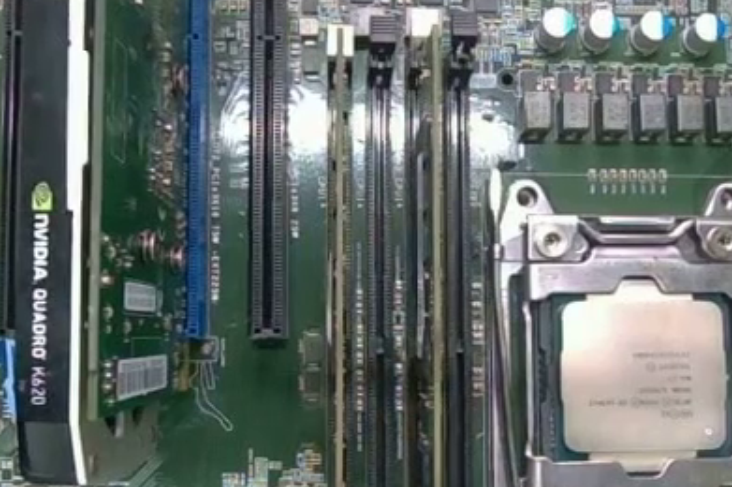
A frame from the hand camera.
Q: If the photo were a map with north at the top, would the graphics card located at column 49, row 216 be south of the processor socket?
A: no
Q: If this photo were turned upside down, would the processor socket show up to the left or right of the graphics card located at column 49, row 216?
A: left
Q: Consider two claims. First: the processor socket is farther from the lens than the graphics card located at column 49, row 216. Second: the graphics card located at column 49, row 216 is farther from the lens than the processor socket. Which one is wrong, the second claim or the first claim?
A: the second claim
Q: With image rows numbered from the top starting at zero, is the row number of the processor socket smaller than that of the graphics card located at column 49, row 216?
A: no
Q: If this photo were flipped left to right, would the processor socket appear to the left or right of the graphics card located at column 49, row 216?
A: left
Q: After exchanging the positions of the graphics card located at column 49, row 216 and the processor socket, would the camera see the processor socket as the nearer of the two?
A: yes
